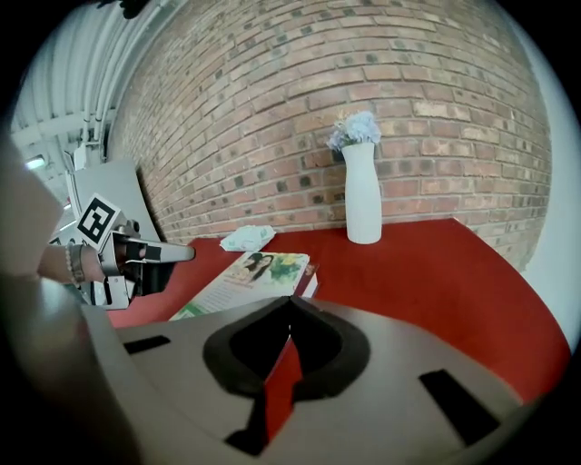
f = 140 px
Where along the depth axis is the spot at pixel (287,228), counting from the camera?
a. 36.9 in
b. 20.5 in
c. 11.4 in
b
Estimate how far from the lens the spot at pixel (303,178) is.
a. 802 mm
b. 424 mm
b
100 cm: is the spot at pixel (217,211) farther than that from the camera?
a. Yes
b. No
b
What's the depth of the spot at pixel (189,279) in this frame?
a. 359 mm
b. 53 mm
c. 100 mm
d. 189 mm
a
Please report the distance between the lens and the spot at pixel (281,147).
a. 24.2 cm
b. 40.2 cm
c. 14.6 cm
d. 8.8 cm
b
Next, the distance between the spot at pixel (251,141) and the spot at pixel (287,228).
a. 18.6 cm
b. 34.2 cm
b
